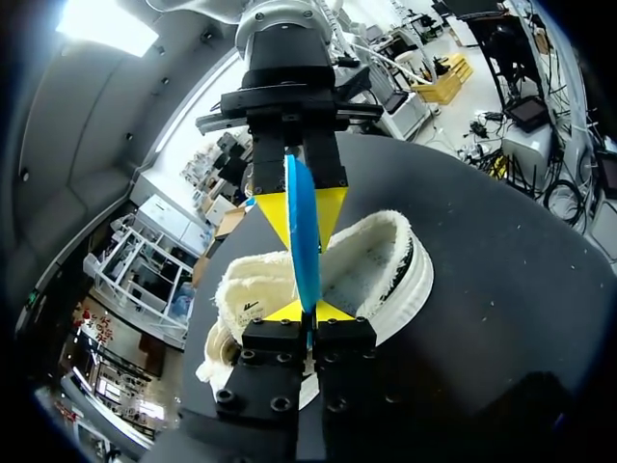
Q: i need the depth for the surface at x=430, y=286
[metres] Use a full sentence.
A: The camera is separated from the surface at x=430, y=286 by 0.118 meters.
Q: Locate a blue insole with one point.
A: x=306, y=275
